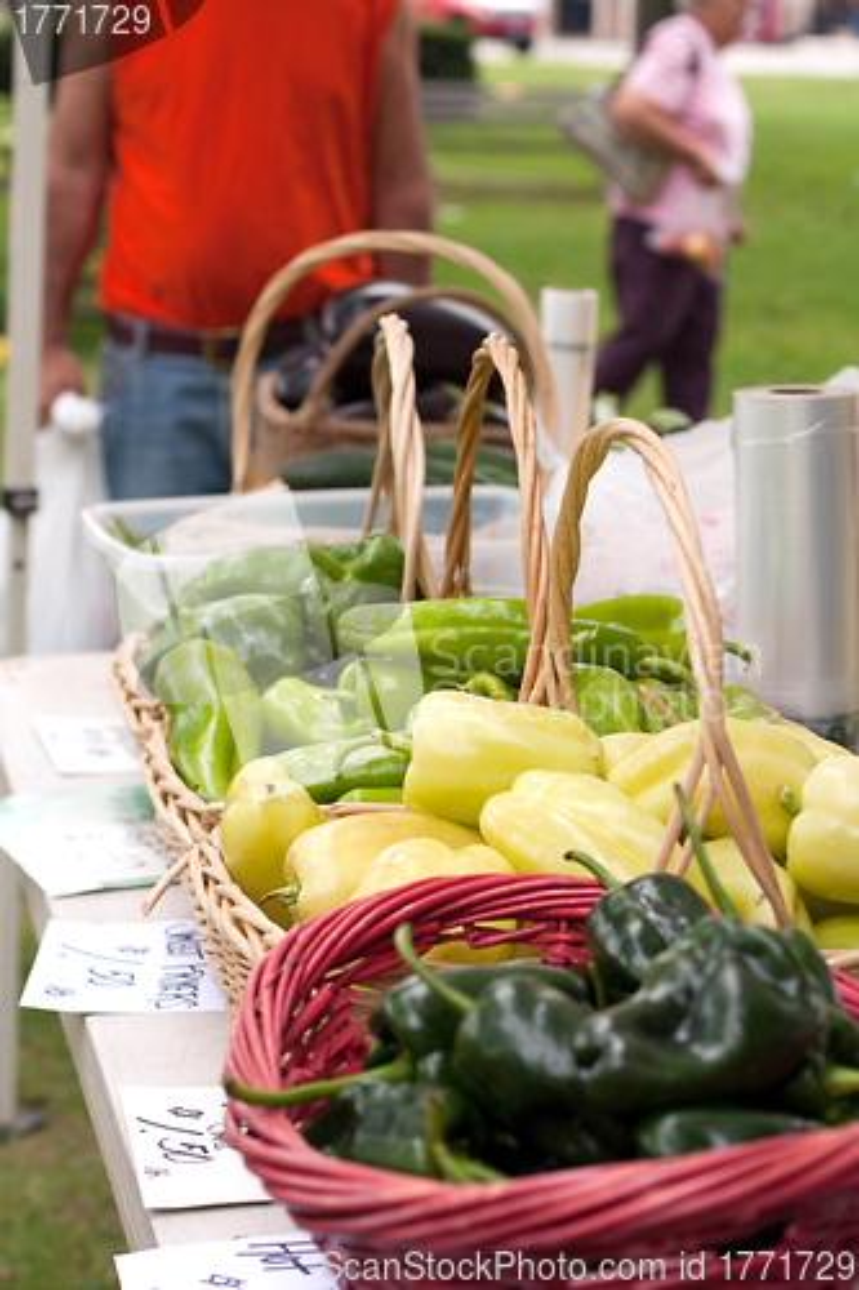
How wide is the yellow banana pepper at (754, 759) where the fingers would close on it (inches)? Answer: ~2.6in
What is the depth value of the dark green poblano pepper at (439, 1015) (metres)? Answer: ~1.231m
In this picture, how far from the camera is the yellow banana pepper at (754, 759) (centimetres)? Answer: ~147.9cm
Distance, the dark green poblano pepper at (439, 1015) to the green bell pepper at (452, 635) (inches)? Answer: ~20.2in
